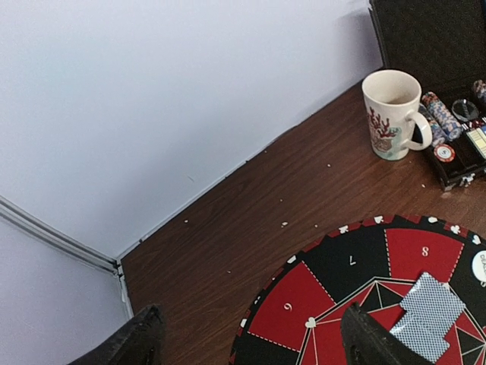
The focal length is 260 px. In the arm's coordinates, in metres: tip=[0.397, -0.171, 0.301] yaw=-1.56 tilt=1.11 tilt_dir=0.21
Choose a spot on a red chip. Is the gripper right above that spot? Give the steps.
Red chip: pixel (444, 152)
Spot straight below the gripper: (329, 340)
Offset right in the image ~ 0.255 m
Offset up in the image ~ 0.250 m
Image right, in the arm's axes = (cos(yaw), sin(yaw)) = (cos(-1.56), sin(-1.56)) = (0.011, -1.000)
Image up, in the arm's axes = (-sin(yaw), cos(yaw)) = (1.000, 0.011)
Move = offset right * image right + offset up * image up = 0.255 * (0.011, -1.000) + 0.250 * (1.000, 0.011) = (0.253, -0.252) m
New position = tip + move = (0.397, -0.171) + (0.253, -0.252) = (0.650, -0.423) m
Length of the move = sqrt(0.253**2 + (-0.252)**2) = 0.357 m
Lined up (within 0.02 m)? 0.357 >= 0.02, so no
